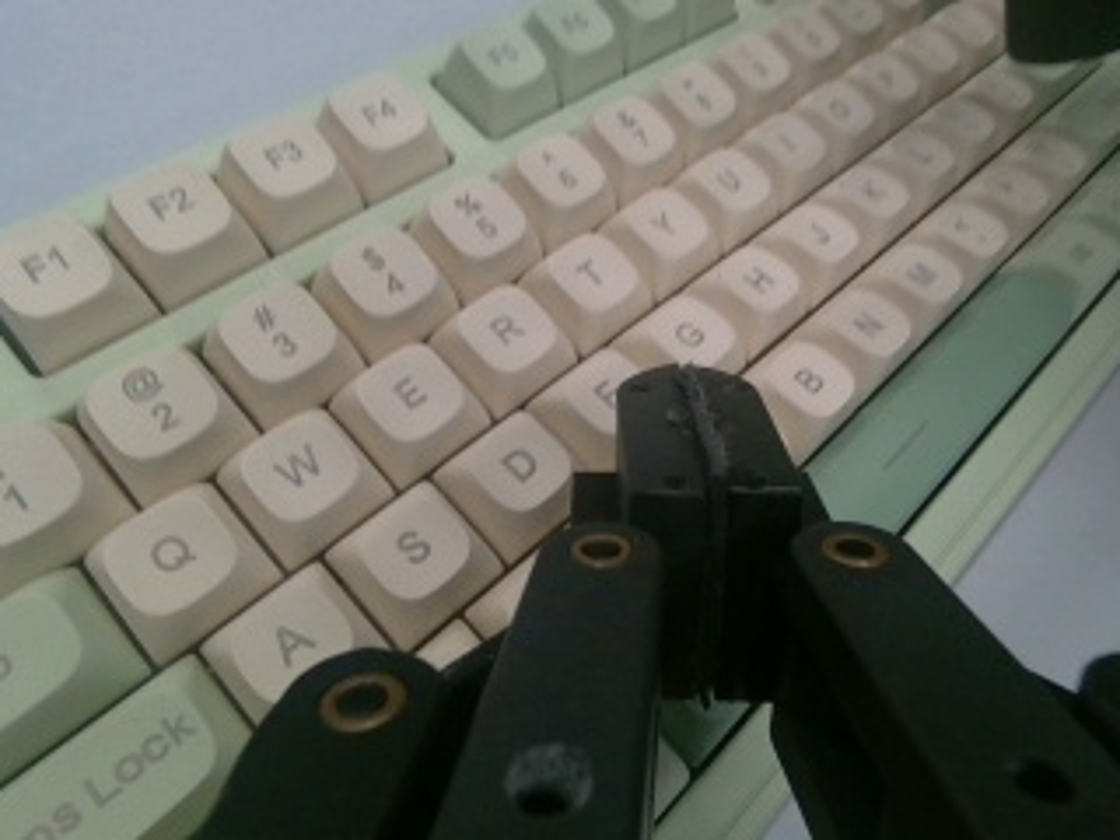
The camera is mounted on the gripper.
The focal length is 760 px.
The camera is 131 mm above the table.
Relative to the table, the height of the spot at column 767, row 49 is 36 mm.
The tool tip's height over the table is 36 mm.
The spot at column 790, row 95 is 32 mm above the table.
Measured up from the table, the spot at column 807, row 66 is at 34 mm.
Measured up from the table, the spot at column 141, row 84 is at 0 mm.
